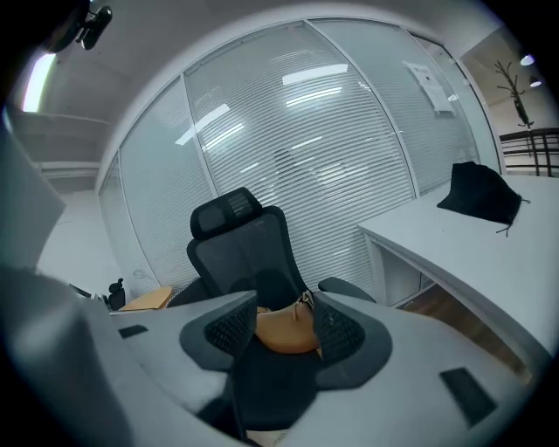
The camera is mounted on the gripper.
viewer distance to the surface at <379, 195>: 60 cm
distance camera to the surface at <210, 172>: 69 cm
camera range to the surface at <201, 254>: 61 cm
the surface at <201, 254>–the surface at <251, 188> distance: 44 cm
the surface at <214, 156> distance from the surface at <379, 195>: 94 cm
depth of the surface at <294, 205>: 67 cm
